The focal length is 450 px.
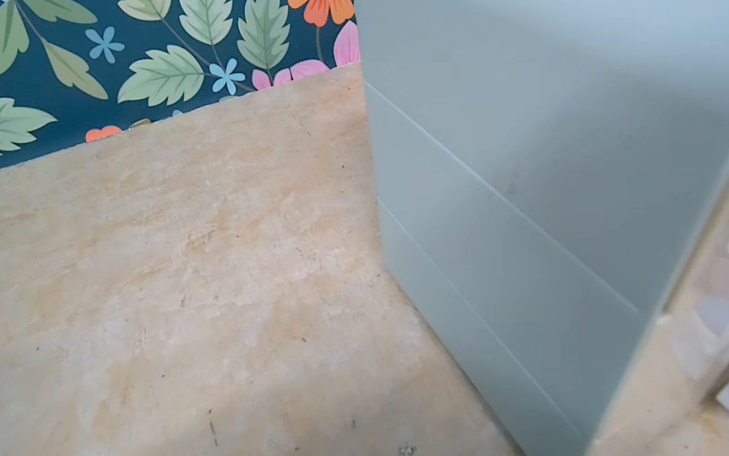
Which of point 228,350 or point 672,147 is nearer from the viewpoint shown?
point 672,147

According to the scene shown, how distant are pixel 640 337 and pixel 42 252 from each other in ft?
1.135

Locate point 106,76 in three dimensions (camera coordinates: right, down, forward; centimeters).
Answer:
(-22.5, -12.2, 39.4)

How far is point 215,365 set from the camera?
22.6 centimetres

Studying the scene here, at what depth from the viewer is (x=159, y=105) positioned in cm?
42.5

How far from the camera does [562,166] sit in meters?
0.105

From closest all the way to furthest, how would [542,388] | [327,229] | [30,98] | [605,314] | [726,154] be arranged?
[726,154] → [605,314] → [542,388] → [327,229] → [30,98]

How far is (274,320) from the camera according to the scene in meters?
0.243

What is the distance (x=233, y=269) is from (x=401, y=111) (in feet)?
0.520

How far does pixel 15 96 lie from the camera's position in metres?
0.376

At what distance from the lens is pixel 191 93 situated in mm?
430

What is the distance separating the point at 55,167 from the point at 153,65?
0.118m

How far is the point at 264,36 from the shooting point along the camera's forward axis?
428 mm

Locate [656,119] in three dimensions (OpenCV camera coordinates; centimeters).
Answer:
(5.1, -1.8, 8.1)

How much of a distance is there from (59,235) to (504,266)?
313mm

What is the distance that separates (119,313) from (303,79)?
29.2 cm

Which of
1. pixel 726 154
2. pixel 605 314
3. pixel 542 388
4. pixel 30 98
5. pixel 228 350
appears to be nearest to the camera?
pixel 726 154

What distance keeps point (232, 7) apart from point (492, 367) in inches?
14.31

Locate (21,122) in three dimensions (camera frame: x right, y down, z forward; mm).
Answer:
(-296, -84, 388)

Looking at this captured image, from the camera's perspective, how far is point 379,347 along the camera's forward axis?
22.5 centimetres

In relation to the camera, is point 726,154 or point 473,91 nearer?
point 726,154

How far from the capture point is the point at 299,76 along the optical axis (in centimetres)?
46.1

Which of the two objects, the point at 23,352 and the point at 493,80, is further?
the point at 23,352
